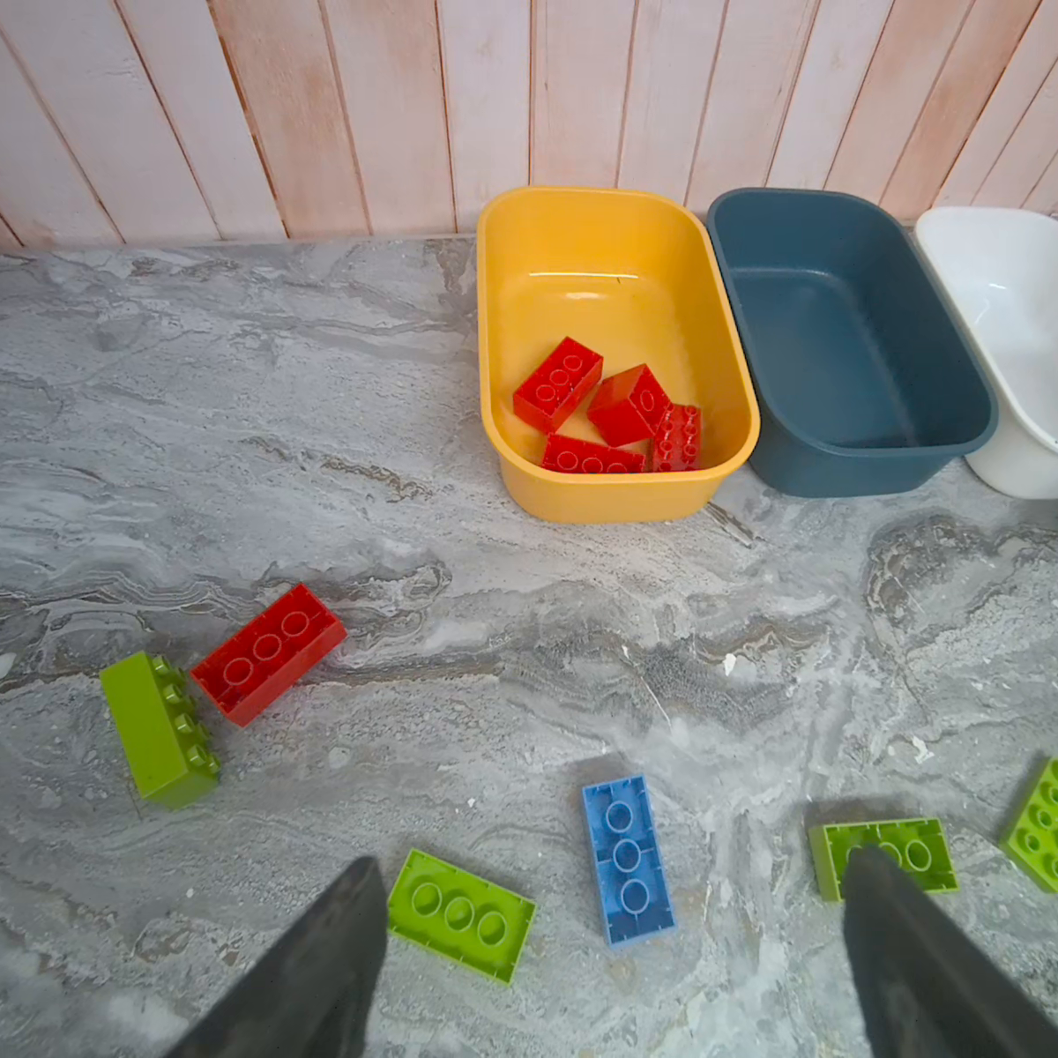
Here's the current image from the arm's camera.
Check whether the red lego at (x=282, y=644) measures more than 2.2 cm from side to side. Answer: yes
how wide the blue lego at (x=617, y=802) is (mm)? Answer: About 31 mm, judging by the image.
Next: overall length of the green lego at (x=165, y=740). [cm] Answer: About 6.9 cm, I think.
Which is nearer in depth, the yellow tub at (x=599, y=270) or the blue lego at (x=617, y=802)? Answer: The blue lego.
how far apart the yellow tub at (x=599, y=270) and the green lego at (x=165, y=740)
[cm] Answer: Roughly 40.1 cm in a straight line.
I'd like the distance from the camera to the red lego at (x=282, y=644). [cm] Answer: Roughly 30.2 cm.
